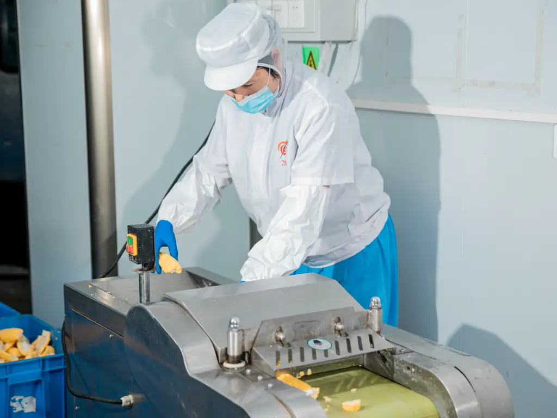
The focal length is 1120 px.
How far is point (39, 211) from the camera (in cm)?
497.7
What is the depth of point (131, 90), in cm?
462.6
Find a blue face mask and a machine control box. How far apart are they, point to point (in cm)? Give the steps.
Blue face mask: pixel (257, 99), depth ≈ 362.4 cm
Machine control box: pixel (141, 245), depth ≈ 342.1 cm
Difference in the image plane ≈ 58.2 cm
Depth difference = 362.4 − 342.1 = 20.3 cm
Straight-line distance = √(difference in the image plane² + depth difference²) = √(58.2² + 20.3²) = 61.6 cm
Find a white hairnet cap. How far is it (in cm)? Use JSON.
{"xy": [237, 45], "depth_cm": 348.5}
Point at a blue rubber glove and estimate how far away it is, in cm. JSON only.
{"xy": [164, 241], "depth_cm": 360.7}
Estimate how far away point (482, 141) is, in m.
3.93
